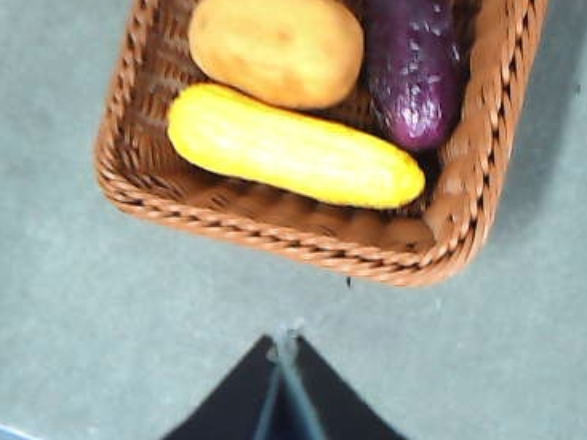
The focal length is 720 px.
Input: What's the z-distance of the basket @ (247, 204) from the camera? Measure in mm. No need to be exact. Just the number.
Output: 350
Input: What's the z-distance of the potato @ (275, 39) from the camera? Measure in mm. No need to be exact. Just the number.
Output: 327
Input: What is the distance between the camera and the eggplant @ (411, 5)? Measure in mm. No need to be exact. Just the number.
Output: 332
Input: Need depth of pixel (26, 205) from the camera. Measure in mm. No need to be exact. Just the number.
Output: 434
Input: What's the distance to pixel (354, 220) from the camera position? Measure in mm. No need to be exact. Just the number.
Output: 342
